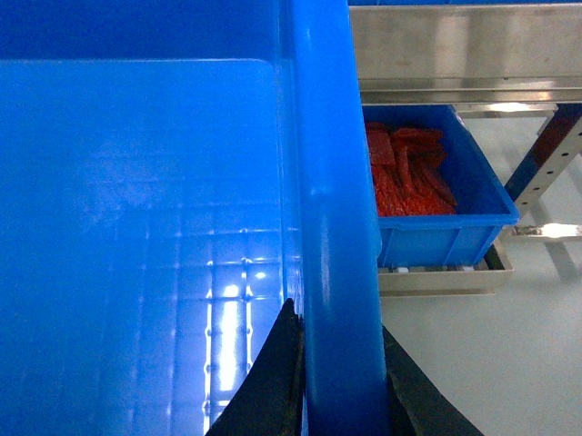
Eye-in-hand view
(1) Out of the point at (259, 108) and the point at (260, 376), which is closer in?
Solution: point at (260, 376)
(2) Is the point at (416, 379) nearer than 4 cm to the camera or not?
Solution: no
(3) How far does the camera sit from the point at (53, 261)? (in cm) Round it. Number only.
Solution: 23
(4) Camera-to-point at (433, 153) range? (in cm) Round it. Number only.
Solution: 94
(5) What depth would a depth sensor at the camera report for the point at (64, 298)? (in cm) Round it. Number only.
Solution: 23
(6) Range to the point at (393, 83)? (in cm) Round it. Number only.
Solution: 42
